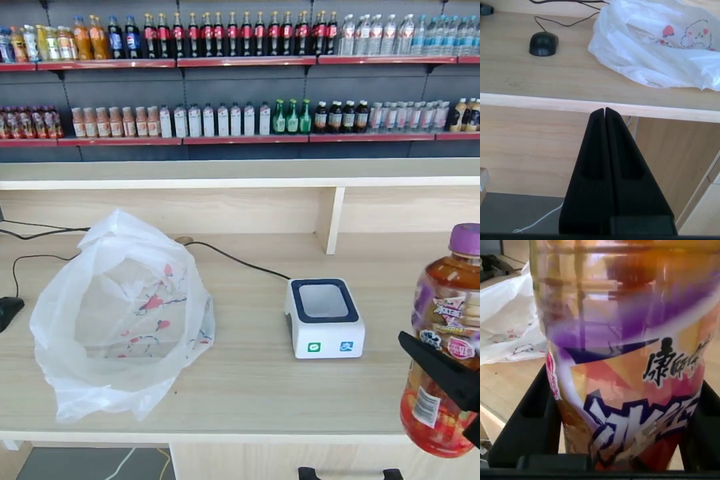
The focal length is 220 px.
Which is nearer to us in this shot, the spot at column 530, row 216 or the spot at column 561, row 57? The spot at column 561, row 57.
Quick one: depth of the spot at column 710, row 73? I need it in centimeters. 26.1 centimetres.
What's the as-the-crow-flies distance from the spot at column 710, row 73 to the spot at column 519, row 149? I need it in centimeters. 91.3 centimetres.
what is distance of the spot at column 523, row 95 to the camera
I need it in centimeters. 28.7 centimetres.
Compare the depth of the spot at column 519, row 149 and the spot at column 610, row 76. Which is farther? The spot at column 519, row 149.
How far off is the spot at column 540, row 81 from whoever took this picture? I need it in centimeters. 32.4 centimetres.
